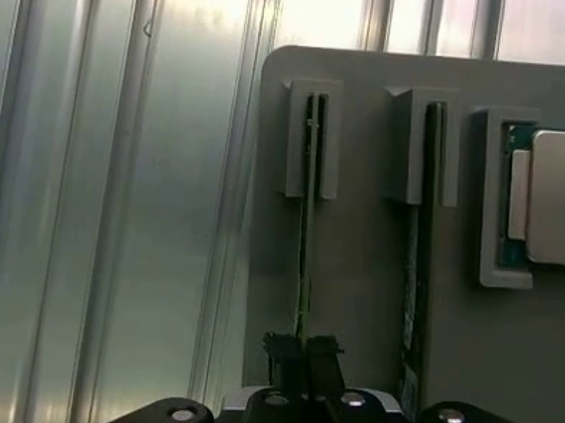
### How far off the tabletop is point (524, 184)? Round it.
2 cm

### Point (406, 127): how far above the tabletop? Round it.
2 cm

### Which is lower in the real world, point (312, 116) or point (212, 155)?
point (212, 155)

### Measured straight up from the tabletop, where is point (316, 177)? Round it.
2 cm

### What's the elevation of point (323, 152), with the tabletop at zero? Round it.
2 cm

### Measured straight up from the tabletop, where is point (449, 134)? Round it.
2 cm

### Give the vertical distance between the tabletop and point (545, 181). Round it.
2 cm

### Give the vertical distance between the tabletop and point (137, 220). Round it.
0 cm

